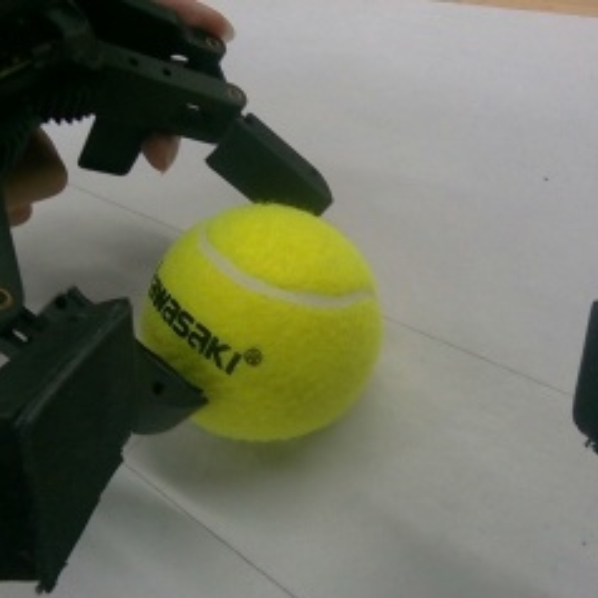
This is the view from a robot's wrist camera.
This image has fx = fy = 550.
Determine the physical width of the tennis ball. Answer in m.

about 0.05 metres

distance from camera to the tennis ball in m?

about 0.13 metres

